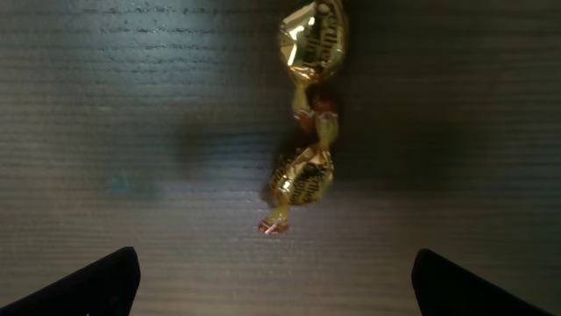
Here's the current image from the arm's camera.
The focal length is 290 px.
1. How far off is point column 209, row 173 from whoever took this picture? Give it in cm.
Its depth is about 12.0 cm.
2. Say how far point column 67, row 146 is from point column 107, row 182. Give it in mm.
Estimated: 20 mm.
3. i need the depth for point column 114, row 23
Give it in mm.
That's 93 mm.
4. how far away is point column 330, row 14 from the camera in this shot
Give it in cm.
Maybe 8.4 cm.
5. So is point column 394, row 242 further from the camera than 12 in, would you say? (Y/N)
N.
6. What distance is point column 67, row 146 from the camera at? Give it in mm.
Maybe 112 mm.
